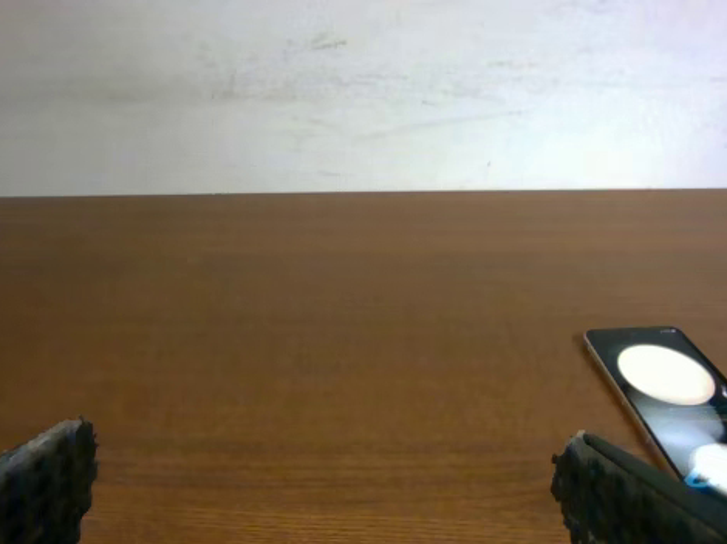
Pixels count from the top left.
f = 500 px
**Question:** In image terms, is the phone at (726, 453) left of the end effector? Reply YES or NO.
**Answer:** NO

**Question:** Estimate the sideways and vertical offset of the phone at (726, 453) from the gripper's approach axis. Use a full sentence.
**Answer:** In the gripper's own frame, pointing the fingers straight at the phone at (726, 453) calls for a shift of 218 mm right and 138 mm down.

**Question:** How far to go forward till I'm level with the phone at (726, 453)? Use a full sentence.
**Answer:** The axial distance from the jaws to the phone at (726, 453) is 137 mm.

